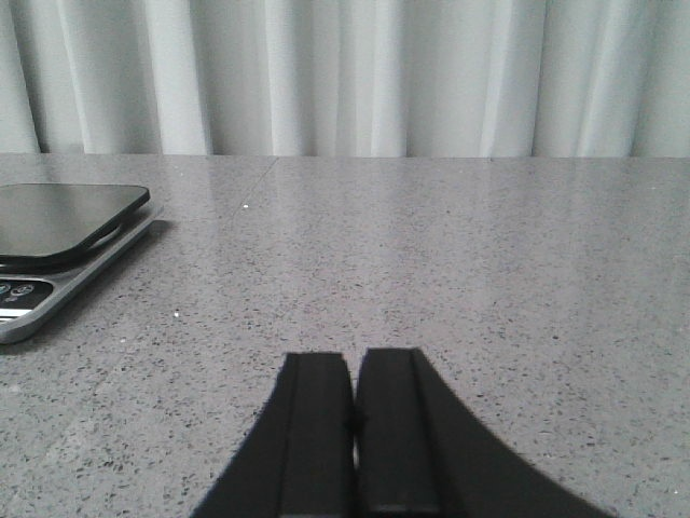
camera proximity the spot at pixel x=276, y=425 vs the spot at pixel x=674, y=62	The spot at pixel x=276, y=425
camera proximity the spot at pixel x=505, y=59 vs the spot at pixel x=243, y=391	The spot at pixel x=243, y=391
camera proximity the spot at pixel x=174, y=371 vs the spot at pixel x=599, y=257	The spot at pixel x=174, y=371
